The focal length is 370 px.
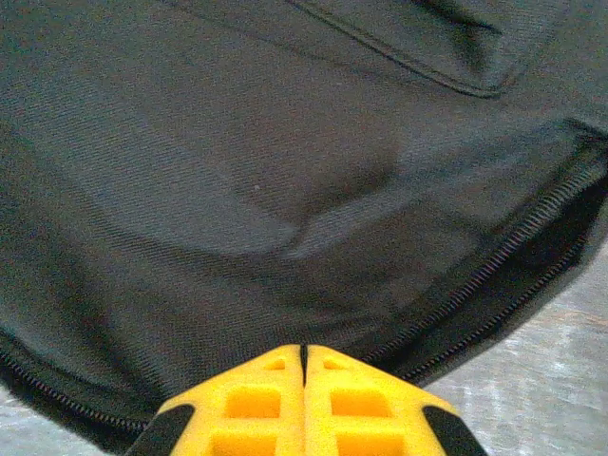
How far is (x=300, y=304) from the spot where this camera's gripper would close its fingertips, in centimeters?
7.8

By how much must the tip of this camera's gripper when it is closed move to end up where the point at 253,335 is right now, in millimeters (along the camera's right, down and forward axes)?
(-25, 15, 75)

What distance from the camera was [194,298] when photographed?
0.172m

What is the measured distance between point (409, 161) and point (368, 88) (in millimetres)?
44

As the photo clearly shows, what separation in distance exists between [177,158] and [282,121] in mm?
55

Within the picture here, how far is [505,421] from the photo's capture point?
0.182 meters

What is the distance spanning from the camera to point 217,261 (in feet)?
0.572

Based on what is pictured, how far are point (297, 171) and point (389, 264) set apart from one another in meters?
0.061

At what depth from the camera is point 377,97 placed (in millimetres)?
181

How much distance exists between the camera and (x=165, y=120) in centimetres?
18.5

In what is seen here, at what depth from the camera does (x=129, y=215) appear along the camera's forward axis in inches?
7.04

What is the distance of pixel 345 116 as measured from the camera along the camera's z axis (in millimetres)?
181

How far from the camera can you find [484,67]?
0.177 meters

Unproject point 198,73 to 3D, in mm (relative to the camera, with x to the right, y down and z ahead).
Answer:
(-56, -77, 189)

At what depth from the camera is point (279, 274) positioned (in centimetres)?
17.2

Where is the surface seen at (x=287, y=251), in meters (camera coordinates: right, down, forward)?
(-0.009, 0.012, 0.172)

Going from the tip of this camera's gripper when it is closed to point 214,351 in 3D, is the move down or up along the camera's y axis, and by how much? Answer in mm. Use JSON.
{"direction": "down", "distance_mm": 22}

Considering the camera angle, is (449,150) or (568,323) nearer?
(449,150)

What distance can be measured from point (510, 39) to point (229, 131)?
0.466 ft

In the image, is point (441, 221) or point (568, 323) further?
point (568, 323)

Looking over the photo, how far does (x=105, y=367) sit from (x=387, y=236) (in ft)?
0.469

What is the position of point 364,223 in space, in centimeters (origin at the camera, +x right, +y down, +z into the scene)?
(2.6, -0.1, 17.2)

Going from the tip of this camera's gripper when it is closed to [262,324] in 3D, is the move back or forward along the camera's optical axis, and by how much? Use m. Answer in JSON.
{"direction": "forward", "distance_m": 0.076}

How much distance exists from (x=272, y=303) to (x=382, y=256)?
0.055 meters
